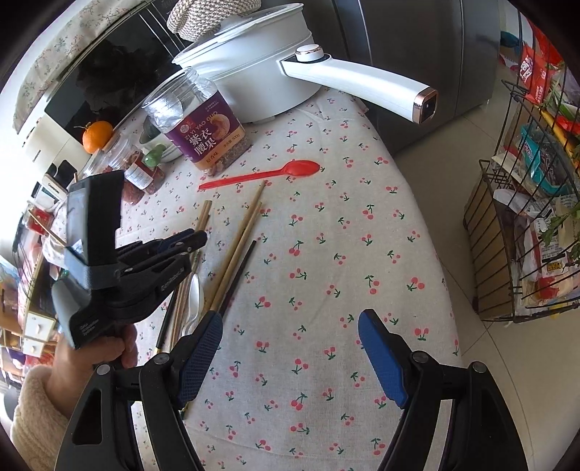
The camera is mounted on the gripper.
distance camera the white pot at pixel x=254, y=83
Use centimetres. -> Its depth is about 24.8 centimetres.
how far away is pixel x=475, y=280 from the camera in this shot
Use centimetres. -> Around 40.3 centimetres.
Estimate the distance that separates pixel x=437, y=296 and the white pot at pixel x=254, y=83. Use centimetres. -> About 34.9 centimetres.
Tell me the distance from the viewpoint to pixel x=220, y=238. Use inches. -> 10.8 inches.
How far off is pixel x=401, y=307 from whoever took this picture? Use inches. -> Roughly 6.9 inches from the viewpoint.
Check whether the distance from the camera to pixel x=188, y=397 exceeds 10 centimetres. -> No.
